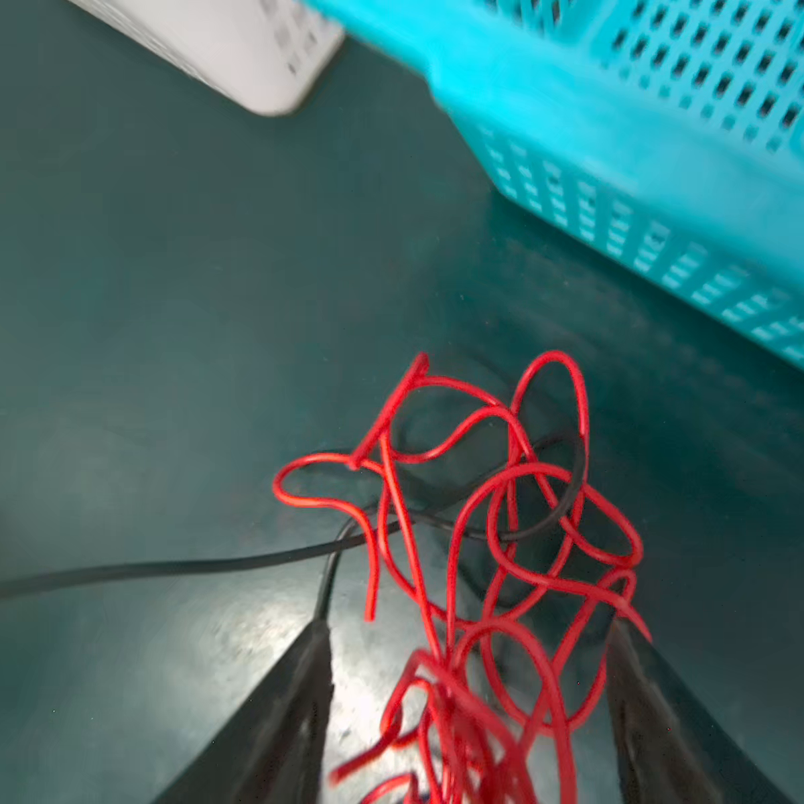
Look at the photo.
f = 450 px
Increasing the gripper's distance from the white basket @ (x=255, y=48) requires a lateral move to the right.
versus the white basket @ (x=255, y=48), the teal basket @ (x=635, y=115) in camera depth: closer
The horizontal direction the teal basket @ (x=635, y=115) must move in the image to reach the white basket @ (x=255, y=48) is left.
